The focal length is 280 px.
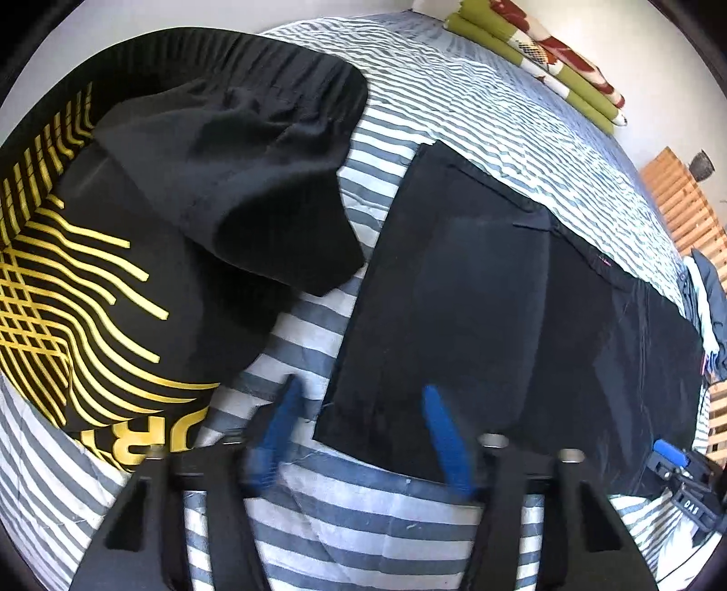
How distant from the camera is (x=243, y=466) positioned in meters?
0.06

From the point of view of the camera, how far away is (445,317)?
14.5 cm

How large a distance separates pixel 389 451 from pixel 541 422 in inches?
3.91

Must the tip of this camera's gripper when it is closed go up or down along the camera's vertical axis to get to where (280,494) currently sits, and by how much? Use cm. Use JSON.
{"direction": "down", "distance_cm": 5.1}

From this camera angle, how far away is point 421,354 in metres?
0.13

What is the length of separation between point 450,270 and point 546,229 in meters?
0.12

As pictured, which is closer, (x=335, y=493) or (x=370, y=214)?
(x=335, y=493)

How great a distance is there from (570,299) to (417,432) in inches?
6.34

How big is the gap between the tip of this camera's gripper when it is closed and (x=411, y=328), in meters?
0.04

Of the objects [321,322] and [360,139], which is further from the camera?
[360,139]

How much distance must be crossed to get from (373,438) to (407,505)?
0.04m

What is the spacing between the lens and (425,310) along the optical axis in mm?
143

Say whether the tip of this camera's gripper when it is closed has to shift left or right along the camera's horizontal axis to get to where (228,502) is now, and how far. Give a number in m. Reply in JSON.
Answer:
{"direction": "left", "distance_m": 0.030}

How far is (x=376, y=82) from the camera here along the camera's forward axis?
0.27 m

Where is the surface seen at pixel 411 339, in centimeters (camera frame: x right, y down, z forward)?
(2.2, 1.5, 13.6)

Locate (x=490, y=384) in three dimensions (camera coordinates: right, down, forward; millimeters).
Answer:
(67, 40, 138)

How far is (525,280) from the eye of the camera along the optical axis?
0.17 m

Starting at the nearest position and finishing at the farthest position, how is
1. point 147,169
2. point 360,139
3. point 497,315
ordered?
point 147,169 → point 497,315 → point 360,139

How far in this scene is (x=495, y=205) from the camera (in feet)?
0.61

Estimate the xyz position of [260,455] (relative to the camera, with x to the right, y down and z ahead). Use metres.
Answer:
(-0.028, 0.039, 0.065)

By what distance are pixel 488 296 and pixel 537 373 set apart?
58 mm

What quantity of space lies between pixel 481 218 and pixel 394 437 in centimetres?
15.1

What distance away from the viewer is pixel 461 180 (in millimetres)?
187

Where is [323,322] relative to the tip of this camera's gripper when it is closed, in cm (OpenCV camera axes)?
(-2.1, -2.8, 1.0)

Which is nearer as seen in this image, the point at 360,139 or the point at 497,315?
the point at 497,315

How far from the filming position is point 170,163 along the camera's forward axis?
72mm

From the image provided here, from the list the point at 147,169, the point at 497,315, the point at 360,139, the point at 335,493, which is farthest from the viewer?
the point at 360,139
